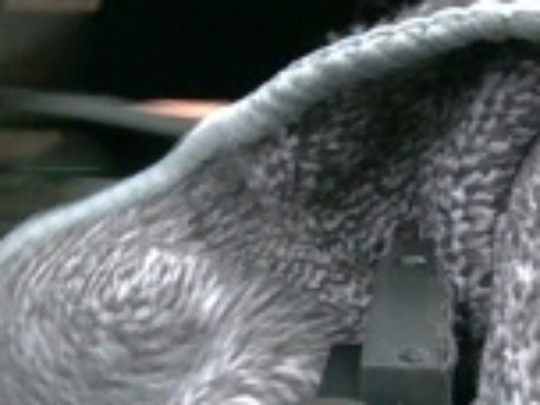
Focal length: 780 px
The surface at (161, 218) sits 0.136 m from the camera.
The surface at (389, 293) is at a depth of 0.089 m.
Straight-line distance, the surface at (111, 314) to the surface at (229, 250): 0.023 m.
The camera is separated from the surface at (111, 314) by 0.133 m.
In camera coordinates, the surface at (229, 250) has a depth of 0.127 m.
